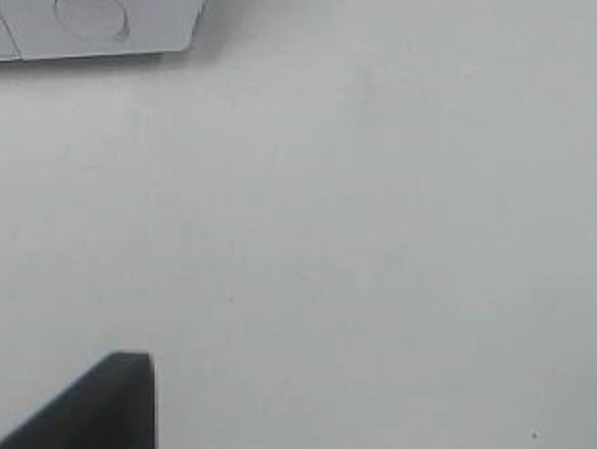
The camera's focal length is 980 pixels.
[INFO] depth order the spot at <18, 248> vs the spot at <30, 81> - farther: spot at <30, 81>
[INFO] distance the spot at <214, 99> to the spot at <445, 310> (cm): 18.7
[INFO] distance camera to the spot at <214, 99> (cm): 53.3
[INFO] real distance the spot at <18, 248> to the spot at <314, 140> (cm): 15.1
[INFO] the spot at <226, 340> depth (from camera) (cm): 43.4
[INFO] distance camera to the spot at <525, 440> (cm): 38.1
